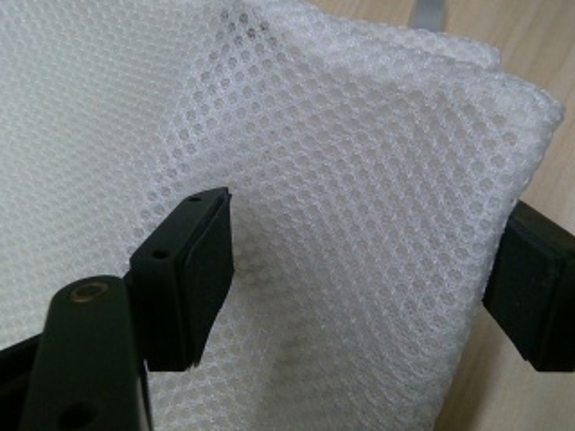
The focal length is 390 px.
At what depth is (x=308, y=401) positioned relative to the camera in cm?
10.0

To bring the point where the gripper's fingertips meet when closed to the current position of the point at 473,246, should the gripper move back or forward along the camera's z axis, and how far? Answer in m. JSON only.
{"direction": "back", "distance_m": 0.028}

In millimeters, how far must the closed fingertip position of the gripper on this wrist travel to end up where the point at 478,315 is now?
50

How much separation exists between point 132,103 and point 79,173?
32mm

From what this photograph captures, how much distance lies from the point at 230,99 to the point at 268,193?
0.031m

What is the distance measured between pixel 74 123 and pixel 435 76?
0.130 metres

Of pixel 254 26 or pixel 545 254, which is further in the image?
pixel 254 26

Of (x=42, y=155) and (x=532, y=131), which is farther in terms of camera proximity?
(x=42, y=155)

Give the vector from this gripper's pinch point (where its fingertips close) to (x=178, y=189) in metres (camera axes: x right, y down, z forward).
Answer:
(-0.053, -0.010, 0.012)

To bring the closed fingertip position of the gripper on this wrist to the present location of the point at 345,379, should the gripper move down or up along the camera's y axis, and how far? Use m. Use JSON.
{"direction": "down", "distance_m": 0.039}

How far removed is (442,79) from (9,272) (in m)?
0.157

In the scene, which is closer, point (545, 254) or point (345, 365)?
point (545, 254)

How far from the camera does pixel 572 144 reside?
12.0 centimetres

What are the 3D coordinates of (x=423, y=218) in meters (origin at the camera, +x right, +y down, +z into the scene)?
(0.032, 0.001, 0.088)

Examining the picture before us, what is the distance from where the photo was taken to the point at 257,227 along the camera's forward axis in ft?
0.351

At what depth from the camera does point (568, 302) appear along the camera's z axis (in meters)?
0.067

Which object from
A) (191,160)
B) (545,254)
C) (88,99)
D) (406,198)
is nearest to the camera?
(545,254)

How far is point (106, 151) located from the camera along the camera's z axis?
0.142 meters

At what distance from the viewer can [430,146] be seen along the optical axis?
88mm

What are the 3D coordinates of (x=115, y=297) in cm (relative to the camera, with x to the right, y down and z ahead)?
(-3.0, 1.4, 7.0)

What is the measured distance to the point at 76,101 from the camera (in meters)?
0.153

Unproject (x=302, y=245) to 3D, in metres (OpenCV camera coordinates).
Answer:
(0.004, 0.008, 0.101)

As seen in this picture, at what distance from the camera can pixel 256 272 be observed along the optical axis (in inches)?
4.19

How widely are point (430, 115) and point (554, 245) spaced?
0.126ft

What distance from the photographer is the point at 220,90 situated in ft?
0.383

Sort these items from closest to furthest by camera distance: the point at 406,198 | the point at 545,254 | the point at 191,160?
the point at 545,254 < the point at 406,198 < the point at 191,160
